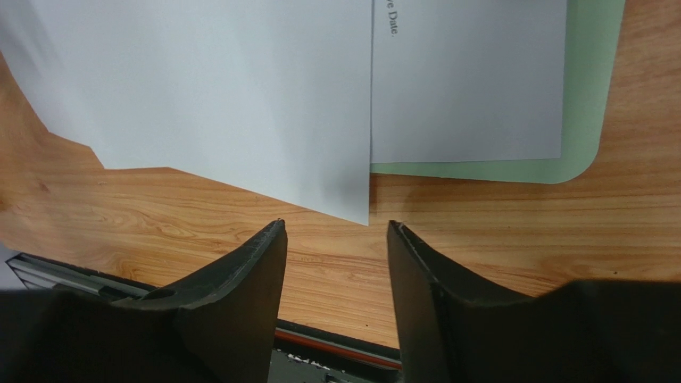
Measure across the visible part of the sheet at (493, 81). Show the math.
Real size ≈ 6.1 cm
Edge pixels: (373, 81), (562, 81)
Size in the image = 562 - 373 = 189 px
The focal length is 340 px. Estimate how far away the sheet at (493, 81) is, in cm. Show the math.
Distance = focal length * real size / size in the image = 340 * 6.1 / 189 = 11.0 cm
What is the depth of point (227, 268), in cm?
9.3
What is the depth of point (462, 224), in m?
0.14
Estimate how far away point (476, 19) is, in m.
0.10
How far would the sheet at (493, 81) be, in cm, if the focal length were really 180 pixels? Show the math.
Distance = focal length * real size / size in the image = 180 * 6.1 / 189 = 5.8 cm
